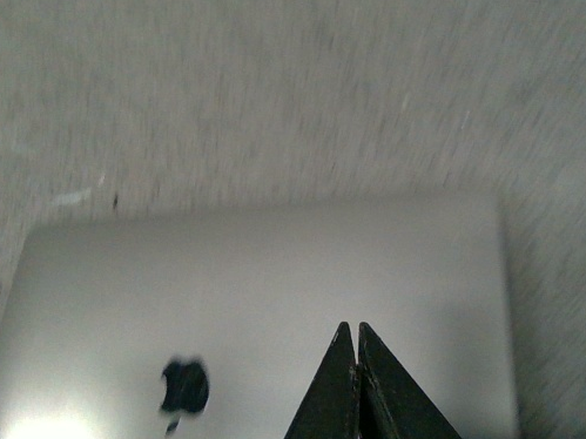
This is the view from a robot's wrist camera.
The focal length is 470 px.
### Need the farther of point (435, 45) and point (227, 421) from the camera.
point (435, 45)

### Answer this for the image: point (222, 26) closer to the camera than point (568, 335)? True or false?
false

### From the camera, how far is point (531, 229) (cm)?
20.2

